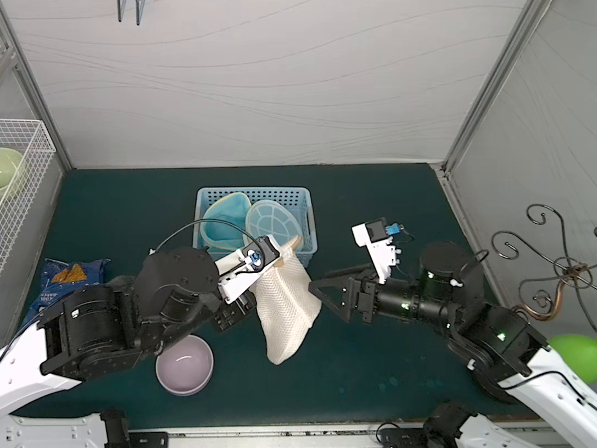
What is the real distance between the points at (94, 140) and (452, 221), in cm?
104.9
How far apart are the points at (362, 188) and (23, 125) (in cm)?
89.9
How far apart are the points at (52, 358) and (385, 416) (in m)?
0.682
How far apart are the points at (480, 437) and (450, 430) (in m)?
0.044
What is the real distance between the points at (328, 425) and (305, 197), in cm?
52.8
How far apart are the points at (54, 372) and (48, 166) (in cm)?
52.6
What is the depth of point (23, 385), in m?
0.372
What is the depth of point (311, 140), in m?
1.210
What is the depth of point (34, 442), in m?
0.530
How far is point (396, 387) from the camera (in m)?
0.834
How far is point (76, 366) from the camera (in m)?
0.378
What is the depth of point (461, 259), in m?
0.503
